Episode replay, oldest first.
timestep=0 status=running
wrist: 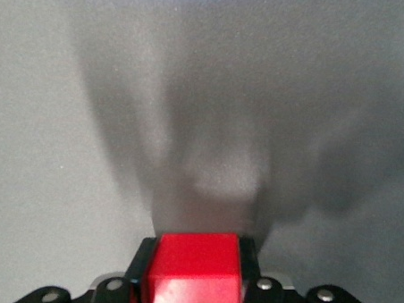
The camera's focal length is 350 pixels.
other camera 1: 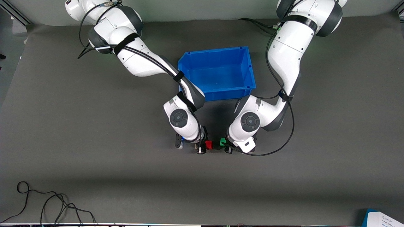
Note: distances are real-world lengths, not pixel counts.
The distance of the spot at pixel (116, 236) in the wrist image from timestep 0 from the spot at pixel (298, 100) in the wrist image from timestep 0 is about 105mm.
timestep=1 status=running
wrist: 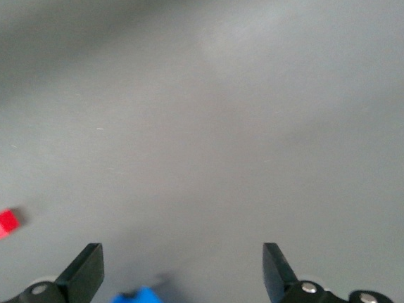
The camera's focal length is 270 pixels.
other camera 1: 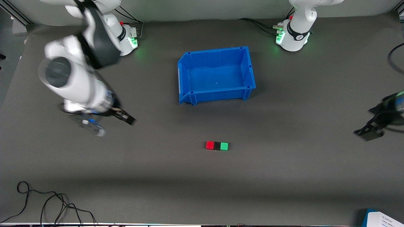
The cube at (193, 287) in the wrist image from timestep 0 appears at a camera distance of 130mm.
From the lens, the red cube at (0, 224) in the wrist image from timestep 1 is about 433mm away.
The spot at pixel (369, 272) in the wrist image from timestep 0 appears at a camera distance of 160mm.
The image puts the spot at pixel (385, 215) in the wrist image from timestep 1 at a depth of 513mm.
